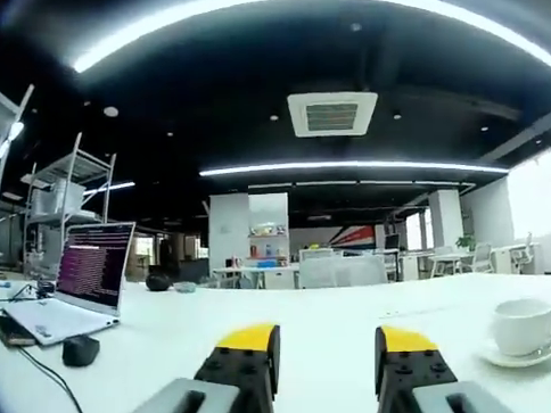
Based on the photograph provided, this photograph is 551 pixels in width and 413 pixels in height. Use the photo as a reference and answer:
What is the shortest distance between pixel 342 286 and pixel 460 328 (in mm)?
878

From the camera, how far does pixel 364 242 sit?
513.7cm

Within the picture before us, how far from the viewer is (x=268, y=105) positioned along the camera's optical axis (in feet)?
8.716

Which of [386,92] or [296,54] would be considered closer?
[296,54]

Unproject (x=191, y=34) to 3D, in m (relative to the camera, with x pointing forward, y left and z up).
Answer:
(1.613, 0.808, 1.478)

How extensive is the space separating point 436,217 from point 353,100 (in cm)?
441.9

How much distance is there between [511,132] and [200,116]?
4845 mm

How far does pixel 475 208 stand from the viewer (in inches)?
191.70

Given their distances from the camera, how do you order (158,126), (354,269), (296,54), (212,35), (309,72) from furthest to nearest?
(158,126) → (309,72) → (296,54) → (212,35) → (354,269)

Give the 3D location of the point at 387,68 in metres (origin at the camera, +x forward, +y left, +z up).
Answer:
(1.940, -1.050, 1.417)

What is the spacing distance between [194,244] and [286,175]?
2757mm

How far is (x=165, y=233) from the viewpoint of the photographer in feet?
18.293

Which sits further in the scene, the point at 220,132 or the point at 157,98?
the point at 220,132

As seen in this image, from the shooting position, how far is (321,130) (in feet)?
9.571

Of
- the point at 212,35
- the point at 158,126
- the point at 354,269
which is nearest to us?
the point at 354,269

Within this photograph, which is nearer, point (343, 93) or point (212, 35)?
point (212, 35)

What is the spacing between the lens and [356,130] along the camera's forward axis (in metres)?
2.854

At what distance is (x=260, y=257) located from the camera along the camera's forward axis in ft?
13.521

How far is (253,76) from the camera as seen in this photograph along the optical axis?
219.3 centimetres

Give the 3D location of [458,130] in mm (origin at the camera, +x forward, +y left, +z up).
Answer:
(2727, -2680, 1223)

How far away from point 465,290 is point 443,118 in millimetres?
2976

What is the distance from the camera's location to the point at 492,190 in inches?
166.07

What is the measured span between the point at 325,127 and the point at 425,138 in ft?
5.532
